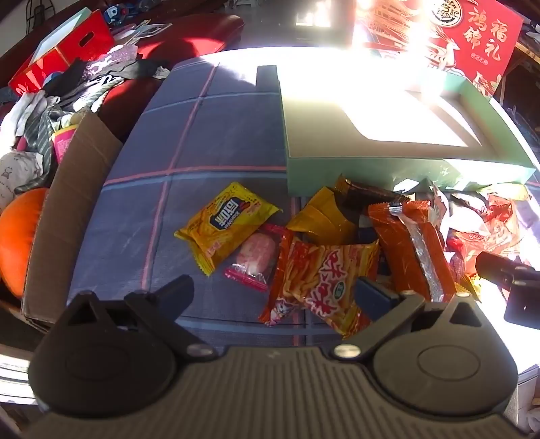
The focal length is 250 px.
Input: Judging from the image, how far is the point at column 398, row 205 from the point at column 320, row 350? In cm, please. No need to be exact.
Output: The distance is about 19 centimeters.
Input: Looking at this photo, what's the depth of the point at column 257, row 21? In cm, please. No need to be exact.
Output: 220 centimeters.
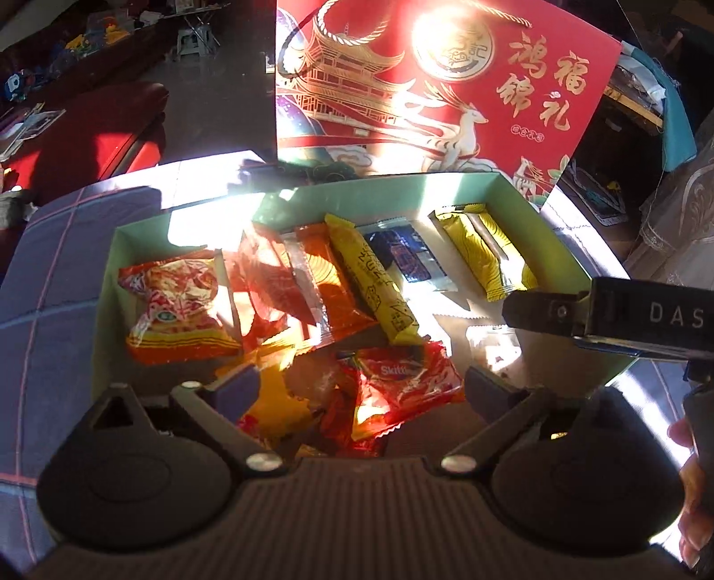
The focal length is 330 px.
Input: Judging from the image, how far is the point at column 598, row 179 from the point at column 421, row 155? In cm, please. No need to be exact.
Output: The distance is about 94 centimeters.
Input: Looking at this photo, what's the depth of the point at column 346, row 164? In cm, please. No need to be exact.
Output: 35 centimeters.
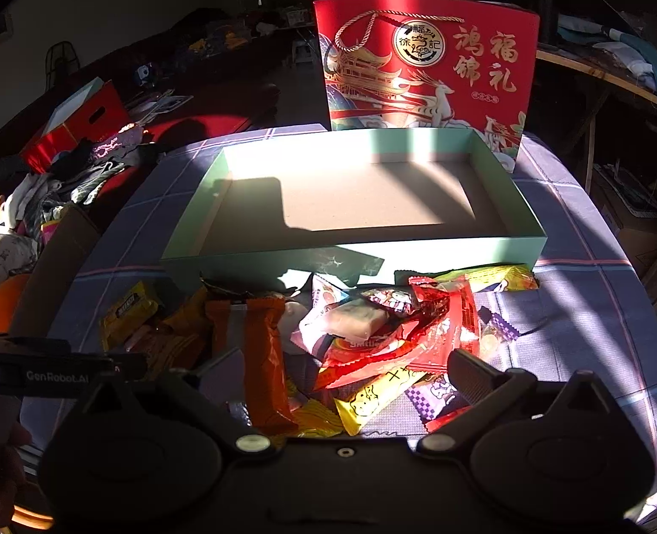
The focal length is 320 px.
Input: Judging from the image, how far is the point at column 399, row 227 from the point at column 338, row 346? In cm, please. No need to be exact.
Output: The distance is about 18 centimeters.
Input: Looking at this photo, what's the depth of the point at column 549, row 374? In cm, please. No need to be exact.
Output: 22 centimeters.
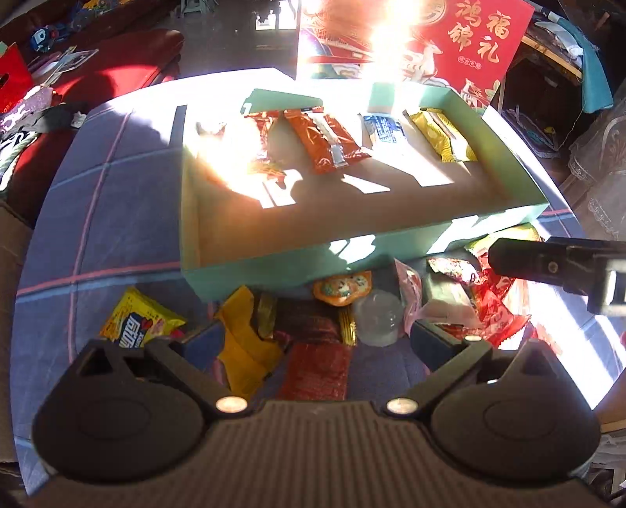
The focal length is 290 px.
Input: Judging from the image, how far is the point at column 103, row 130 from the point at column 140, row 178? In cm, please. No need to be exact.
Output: The distance is about 18 centimeters.
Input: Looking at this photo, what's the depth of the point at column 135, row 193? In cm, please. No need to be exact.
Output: 28 centimeters.
